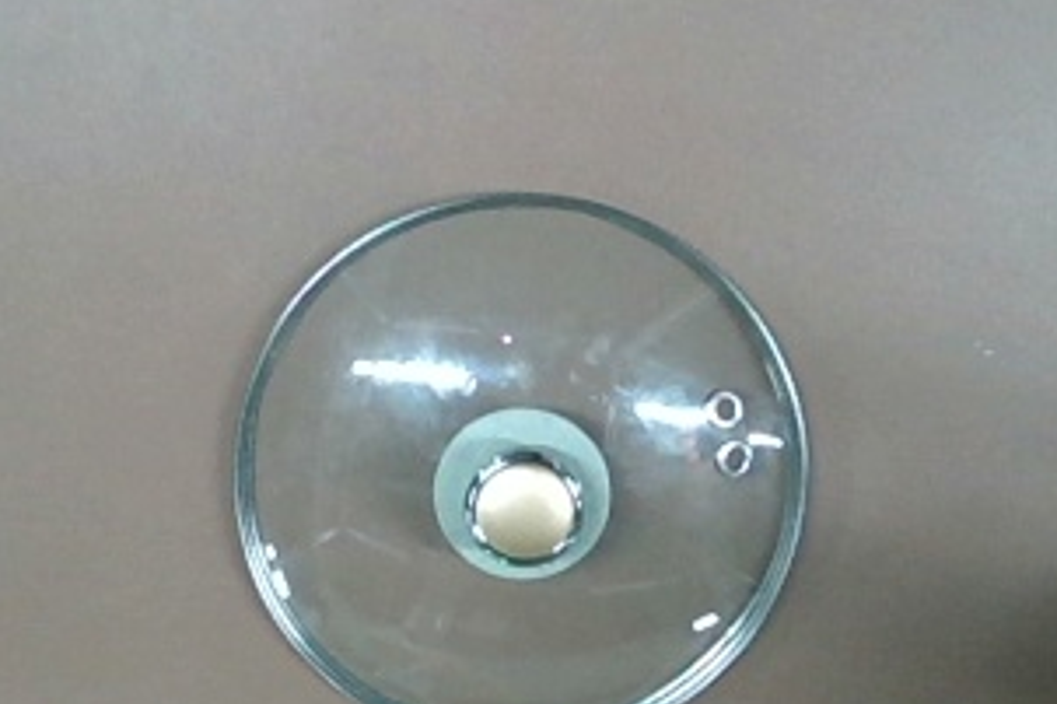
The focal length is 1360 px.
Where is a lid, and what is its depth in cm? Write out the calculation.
Location: (631, 586)
Opposite edges: (232, 472), (806, 472)
Span in pixels = 806 − 232 = 574 px
Actual span ≈ 24.0 cm
Depth = focal length × actual span / span in pixels = 1360 × 24.0 / 574 = 56.9 cm
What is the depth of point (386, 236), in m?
0.56
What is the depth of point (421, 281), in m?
0.56
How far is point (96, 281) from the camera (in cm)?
57.3
